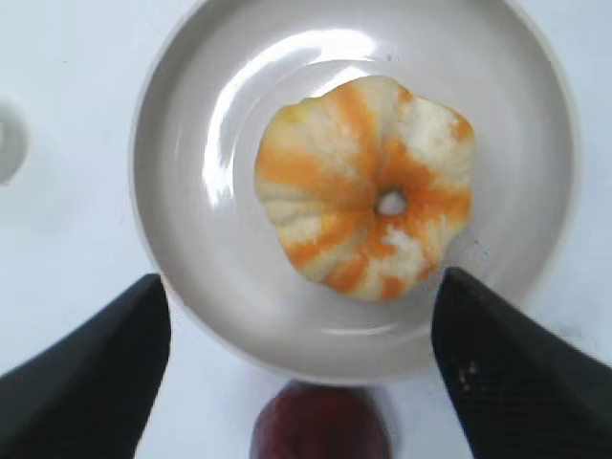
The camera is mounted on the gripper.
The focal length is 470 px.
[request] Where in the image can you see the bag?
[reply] I don't see the bag anywhere in the frame.
